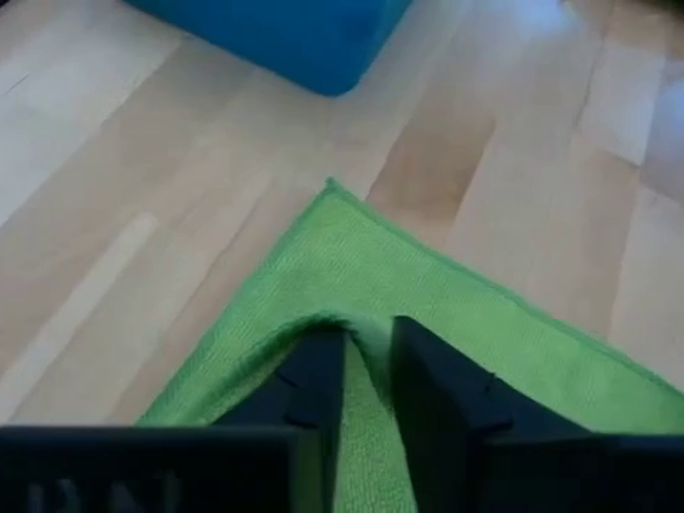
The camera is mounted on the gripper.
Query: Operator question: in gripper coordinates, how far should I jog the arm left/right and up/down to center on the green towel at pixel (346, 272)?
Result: left: 0.001 meters, then down: 0.026 meters
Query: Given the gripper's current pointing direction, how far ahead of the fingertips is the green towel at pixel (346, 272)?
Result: 0.111 meters
